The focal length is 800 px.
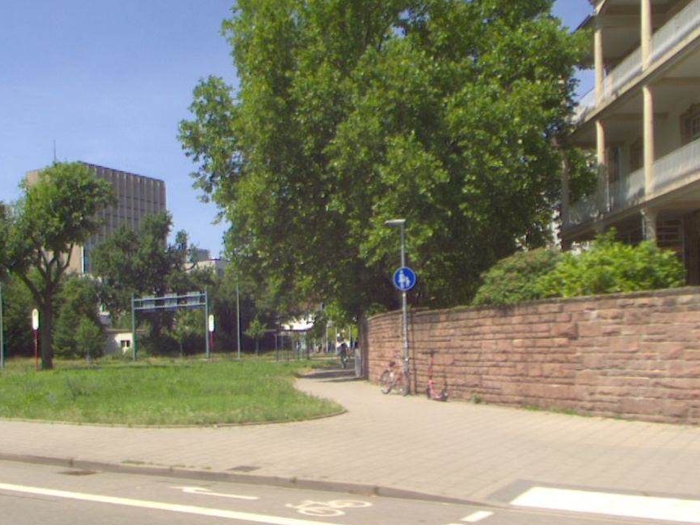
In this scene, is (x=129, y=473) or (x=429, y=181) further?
(x=429, y=181)

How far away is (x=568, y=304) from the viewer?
16.1m

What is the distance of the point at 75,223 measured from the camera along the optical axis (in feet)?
141

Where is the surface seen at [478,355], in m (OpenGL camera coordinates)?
(2.99, -2.09, -18.76)

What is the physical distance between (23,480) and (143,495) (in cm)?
219

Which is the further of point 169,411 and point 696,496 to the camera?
point 169,411

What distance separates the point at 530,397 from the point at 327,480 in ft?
28.8

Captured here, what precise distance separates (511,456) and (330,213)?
24808mm

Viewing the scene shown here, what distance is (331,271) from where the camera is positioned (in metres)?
44.7

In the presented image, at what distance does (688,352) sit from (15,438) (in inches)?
461

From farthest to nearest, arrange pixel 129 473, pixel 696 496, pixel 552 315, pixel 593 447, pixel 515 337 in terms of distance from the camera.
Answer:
pixel 515 337 > pixel 552 315 > pixel 593 447 > pixel 129 473 > pixel 696 496

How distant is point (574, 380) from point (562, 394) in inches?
18.0

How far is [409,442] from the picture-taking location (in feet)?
40.4

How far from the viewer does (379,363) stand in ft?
87.5

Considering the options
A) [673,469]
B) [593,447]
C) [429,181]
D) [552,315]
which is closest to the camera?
[673,469]

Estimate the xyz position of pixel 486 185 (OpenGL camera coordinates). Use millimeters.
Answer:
(4468, 2411, -27282)

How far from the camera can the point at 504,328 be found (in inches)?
701

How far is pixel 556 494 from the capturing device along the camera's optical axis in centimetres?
863

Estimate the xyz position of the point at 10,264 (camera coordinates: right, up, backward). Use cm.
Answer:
(-1768, -8, -4077)

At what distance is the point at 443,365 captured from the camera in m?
20.4

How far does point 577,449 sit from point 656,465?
143cm

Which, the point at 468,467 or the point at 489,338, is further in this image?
the point at 489,338

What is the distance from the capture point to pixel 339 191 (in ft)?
96.7
